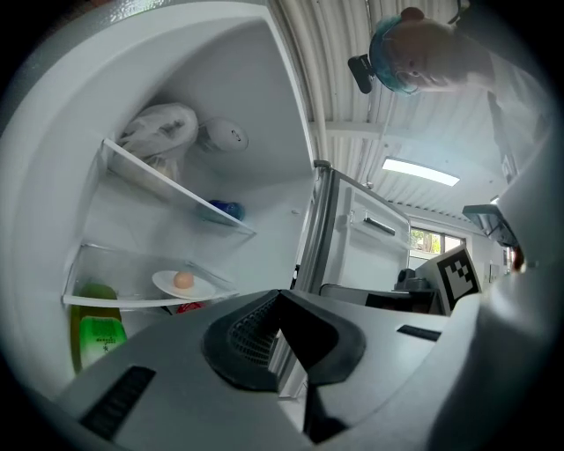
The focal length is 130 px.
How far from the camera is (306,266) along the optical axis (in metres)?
0.348

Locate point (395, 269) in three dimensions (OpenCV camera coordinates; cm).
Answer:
(42.3, 16.2, 38.7)

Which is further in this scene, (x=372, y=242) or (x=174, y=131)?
(x=372, y=242)

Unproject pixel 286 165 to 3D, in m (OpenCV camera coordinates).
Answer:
(0.020, -0.186, 0.389)

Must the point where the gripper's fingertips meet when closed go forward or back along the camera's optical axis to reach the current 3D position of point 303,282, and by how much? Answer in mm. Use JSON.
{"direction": "forward", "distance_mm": 227}

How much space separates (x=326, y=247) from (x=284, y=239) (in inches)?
4.86

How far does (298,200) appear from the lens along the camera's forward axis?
1.348 feet

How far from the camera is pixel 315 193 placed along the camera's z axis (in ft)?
1.320

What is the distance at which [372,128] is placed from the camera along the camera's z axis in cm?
115.2

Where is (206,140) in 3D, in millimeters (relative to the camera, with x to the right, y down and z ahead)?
(-214, -248, 321)

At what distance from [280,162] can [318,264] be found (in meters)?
0.317

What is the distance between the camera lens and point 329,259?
1.107 ft

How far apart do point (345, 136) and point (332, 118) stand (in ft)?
0.921

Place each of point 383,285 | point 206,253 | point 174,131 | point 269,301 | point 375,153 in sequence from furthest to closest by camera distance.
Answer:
point 375,153
point 206,253
point 383,285
point 174,131
point 269,301

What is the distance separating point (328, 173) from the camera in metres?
0.407

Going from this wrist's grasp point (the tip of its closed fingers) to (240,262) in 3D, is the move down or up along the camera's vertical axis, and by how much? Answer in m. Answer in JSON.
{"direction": "down", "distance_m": 0.069}

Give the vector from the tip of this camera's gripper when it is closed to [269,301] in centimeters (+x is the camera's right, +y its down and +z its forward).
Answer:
(-1.6, 0.4, -1.8)

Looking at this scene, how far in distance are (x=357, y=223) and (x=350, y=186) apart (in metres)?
0.127

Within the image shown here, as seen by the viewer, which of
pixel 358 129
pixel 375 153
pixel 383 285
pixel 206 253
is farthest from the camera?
pixel 375 153

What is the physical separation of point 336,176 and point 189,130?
42.0cm

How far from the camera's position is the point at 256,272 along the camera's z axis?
1.274ft

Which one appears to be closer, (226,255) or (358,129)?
(226,255)

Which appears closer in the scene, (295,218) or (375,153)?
(295,218)

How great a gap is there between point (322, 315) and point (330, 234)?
31.0cm

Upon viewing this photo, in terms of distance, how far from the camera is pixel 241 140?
0.314 metres

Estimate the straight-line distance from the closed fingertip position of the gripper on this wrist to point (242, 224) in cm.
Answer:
26.5

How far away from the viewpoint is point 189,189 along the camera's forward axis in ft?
1.422
